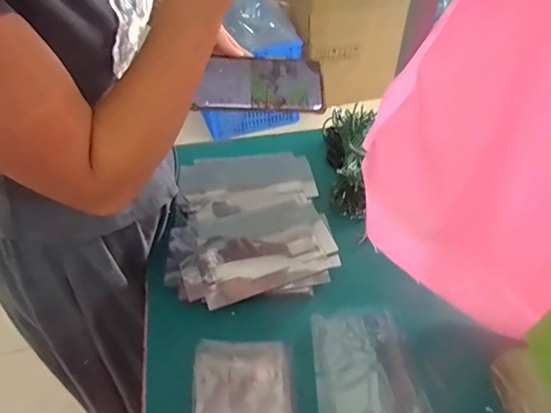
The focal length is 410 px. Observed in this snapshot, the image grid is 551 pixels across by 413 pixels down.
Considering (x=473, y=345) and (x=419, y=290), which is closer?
(x=473, y=345)

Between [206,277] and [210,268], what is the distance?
1.4 centimetres

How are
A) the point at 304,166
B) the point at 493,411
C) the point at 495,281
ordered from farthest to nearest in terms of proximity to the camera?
the point at 304,166 > the point at 495,281 > the point at 493,411

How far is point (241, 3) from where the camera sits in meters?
2.321

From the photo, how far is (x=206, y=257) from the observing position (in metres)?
0.561

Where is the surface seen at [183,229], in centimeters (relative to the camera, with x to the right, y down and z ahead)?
(-13.3, 3.5, 60.9)

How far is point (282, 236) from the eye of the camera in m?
0.576

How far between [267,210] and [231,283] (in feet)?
0.444

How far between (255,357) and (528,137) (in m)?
0.420

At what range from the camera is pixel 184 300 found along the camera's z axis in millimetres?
537

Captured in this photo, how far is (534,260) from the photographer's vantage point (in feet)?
1.525

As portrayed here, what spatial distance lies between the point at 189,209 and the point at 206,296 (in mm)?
163

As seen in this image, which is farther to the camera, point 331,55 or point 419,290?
point 331,55

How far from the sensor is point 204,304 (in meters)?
0.530

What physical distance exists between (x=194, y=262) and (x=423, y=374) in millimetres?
325

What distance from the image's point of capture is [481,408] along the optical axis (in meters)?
0.445

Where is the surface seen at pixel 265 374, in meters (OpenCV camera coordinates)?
(-0.011, 0.195, 0.467)

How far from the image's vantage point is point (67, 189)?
35.5 cm

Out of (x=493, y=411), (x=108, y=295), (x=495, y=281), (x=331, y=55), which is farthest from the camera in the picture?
(x=331, y=55)

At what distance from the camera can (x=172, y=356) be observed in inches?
19.60

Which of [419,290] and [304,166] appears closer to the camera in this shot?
[419,290]

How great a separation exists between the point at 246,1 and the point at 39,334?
221.3 centimetres

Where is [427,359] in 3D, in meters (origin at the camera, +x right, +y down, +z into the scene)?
(0.186, 0.187, 0.481)
